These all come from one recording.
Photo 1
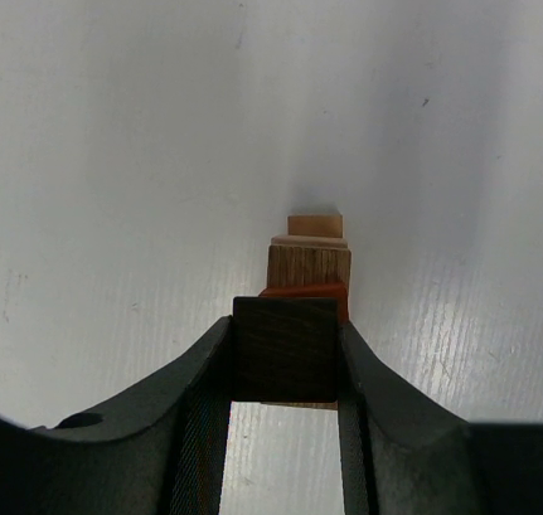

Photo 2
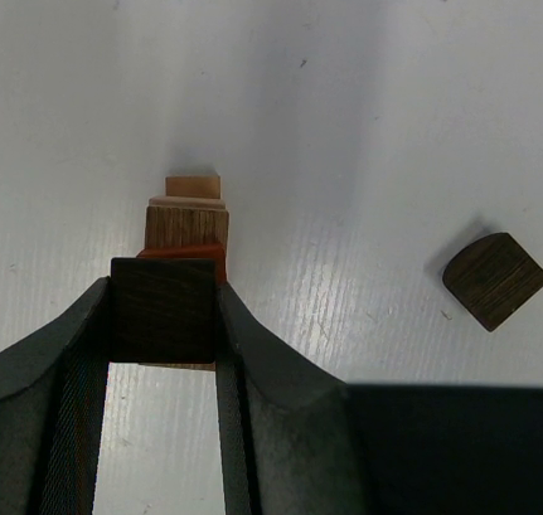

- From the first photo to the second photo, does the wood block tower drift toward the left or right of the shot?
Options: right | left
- left
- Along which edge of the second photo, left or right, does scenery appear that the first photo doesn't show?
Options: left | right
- right
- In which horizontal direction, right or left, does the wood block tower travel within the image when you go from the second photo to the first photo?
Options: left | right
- right
